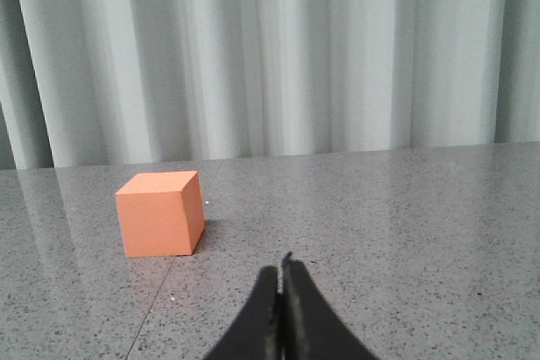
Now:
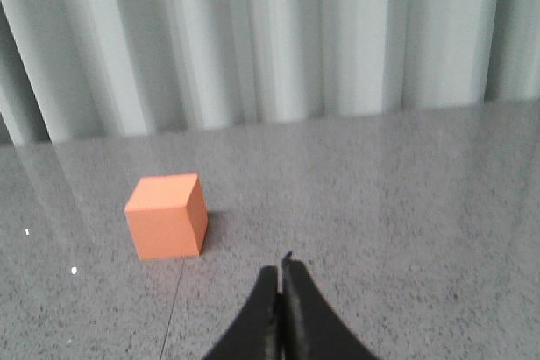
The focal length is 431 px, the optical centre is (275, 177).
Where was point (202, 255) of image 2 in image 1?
[194, 254]
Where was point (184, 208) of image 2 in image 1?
[179, 193]
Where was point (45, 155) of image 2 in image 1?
[45, 176]
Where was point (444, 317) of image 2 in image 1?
[467, 312]
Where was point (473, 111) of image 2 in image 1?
[485, 149]
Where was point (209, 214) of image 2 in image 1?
[206, 221]
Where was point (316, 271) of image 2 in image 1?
[319, 270]
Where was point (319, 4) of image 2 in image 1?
[328, 42]
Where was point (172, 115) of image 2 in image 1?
[178, 145]
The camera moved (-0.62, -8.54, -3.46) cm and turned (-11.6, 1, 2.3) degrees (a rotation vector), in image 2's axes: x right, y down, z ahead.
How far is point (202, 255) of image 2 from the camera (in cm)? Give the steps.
Same point in image 1: (194, 254)
Lens distortion: small
With the camera's turn undone = (194, 254) rotated by (11.6, -1, -2.3) degrees = (189, 169)
Shift in y = 169 - 255 = -86 px
Pixels from centre = 169 - 177 = -8 px
Depth = (focal length * move down - pixels from centre * move ahead) / shift = (431 * (-8.54) - (-8) * (-3.46)) / (-86) = (-3680.74 - 27.68) / (-86) = -3708.42 / (-86) = 43.1 cm
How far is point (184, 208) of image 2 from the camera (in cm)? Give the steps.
Same point in image 1: (179, 193)
Lens distortion: small
With the camera's turn undone = (179, 193) rotated by (11.6, -1, -2.3) degrees = (169, 109)
Shift in y = 109 - 208 = -99 px
Pixels from centre = 109 - 177 = -68 px
Depth = (focal length * move down - pixels from centre * move ahead) / shift = (431 * (-8.54) - (-68) * (-3.46)) / (-99) = (-3680.74 - 235.28) / (-99) = -3916.02 / (-99) = 39.6 cm
